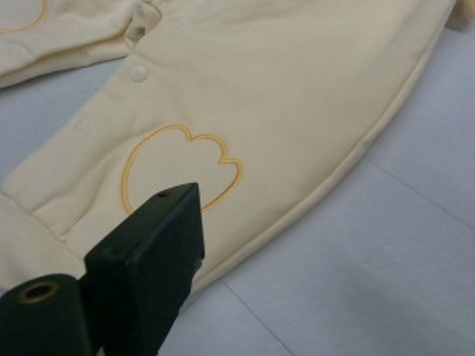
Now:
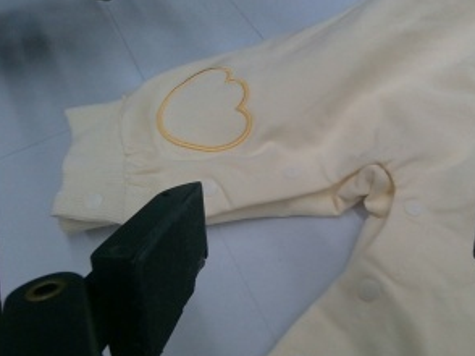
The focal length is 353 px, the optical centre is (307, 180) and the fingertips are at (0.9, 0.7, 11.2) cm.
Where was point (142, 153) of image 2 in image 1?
out of view
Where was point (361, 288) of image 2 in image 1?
[132, 73]
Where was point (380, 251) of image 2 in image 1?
[145, 47]
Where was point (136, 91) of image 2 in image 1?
out of view
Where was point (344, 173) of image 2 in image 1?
[126, 18]
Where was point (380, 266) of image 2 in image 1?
[145, 56]
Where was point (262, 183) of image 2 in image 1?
[59, 38]
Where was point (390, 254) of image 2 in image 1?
[152, 47]
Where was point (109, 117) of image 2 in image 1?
out of view
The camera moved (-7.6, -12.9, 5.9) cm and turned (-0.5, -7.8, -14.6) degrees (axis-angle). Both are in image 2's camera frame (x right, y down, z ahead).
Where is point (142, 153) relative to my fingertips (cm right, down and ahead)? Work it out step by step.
Match in image 1: out of view, so can't triangulate
Depth ≈ 19.2 cm
Right of the camera = (x - centre x) * depth / focal length = (142 - 307) * 19.2 / 353 = -9.0 cm
Down from the camera = (y - centre y) * depth / focal length = (153 - 180) * 19.2 / 353 = -1.5 cm
From the fingertips = (right, down, depth) - fingertips = (-9.0, -1.5, 19.2) - (0.9, 0.7, 11.2) = (-9.9, -2.2, 8.0) cm
Would closing now pinch that exact spot? no
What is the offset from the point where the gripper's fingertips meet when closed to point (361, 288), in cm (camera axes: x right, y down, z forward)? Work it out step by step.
Match in image 1: (132, 73)
Lens distortion: small
With the camera's turn undone = (132, 73) rotated by (0.5, 7.8, 14.6) degrees = (218, 42)
Shift in y = 42 - 288 = -246 px
Pixels from centre = 42 - 180 = -138 px
Depth = (focal length * move down - pixels from centre * move ahead) / shift = (353 * (-12.9) - (-138) * 5.9) / (-246) = (-4553.7 - (-814.2)) / (-246) = -3739.5 / (-246) = 15.2 cm
Right of the camera = (x - centre x) * depth / focal length = (361 - 307) * 15.2 / 353 = 2.3 cm
Down from the camera = (y - centre y) * depth / focal length = (288 - 180) * 15.2 / 353 = 4.7 cm
From the fingertips = (right, down, depth) - fingertips = (2.3, 4.7, 15.2) - (0.9, 0.7, 11.2) = (1.4, 4.0, 4.0) cm
Would closing now pinch that exact spot? no
